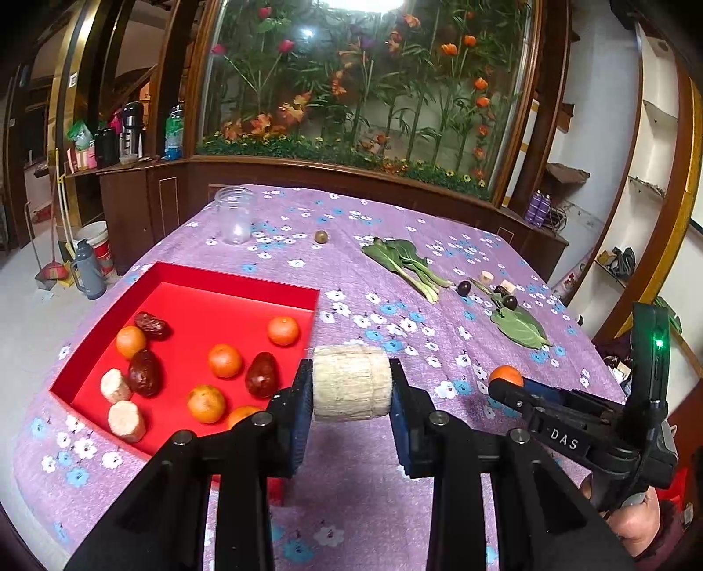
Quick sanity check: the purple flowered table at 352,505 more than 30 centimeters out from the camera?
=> no
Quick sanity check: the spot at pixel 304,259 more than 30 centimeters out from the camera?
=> yes
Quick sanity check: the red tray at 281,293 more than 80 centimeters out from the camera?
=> no
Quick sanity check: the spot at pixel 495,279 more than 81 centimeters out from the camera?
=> no
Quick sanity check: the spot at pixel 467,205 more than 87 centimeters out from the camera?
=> yes
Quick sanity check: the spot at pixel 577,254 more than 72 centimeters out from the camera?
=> yes
